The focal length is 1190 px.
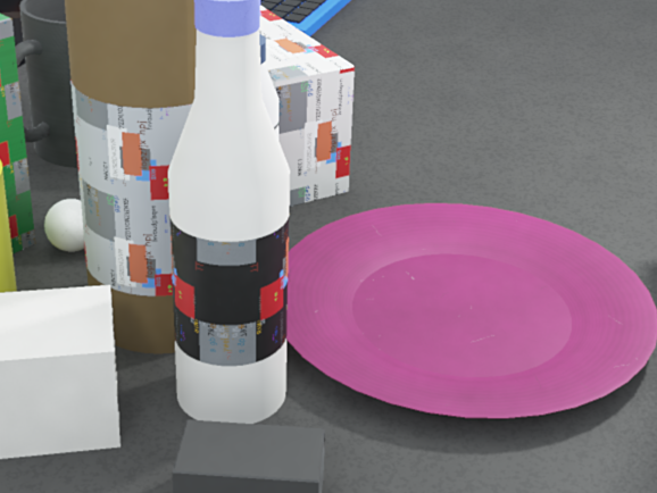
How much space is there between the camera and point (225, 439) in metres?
0.578

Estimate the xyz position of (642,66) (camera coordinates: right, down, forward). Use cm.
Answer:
(29.5, -16.9, 110.6)

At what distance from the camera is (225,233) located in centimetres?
57.6

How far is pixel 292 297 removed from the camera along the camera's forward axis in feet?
2.374

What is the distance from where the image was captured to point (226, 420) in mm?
636

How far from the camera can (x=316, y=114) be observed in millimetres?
822

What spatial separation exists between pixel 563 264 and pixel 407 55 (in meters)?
0.394

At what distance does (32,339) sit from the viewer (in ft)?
1.958

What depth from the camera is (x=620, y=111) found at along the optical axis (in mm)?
1013

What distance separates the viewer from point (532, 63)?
110.3 centimetres

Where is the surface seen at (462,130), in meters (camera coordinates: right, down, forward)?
(0.109, -0.096, 0.970)

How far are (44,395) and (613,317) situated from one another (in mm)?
339

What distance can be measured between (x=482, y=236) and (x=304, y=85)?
6.24 inches

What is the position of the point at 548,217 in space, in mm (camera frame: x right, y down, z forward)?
(158, -21, 848)

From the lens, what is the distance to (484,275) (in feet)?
2.525
